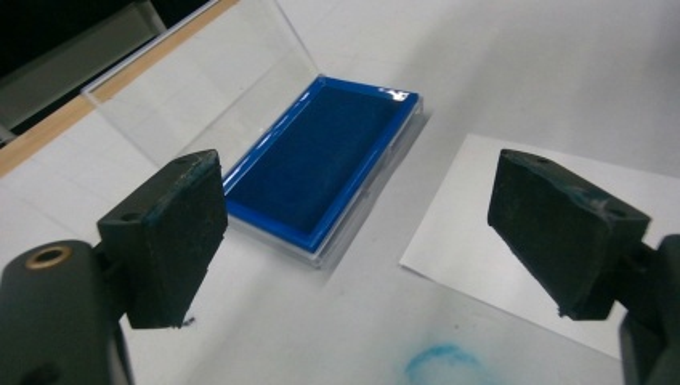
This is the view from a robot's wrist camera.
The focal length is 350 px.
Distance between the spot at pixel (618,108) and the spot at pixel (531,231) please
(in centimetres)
19.4 cm
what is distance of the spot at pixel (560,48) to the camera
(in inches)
10.5 in
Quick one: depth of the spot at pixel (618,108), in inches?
8.6 in
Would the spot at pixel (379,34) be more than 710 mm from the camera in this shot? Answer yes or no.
no
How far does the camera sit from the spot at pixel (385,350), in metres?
0.157 m
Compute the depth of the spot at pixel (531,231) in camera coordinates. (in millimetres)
86 mm
